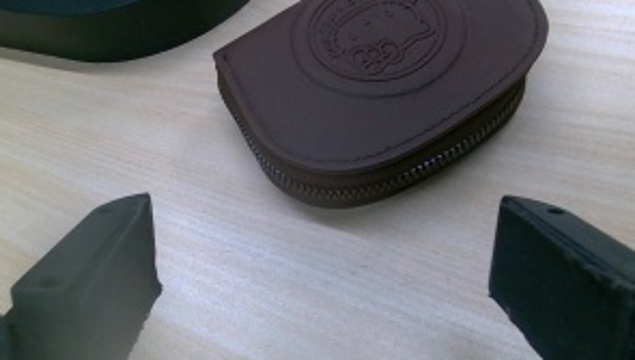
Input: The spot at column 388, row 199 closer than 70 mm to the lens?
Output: no
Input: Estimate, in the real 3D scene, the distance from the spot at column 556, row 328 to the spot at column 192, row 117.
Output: ~158 mm
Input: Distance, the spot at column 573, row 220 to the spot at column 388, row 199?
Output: ~80 mm
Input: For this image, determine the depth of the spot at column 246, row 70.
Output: ~169 mm
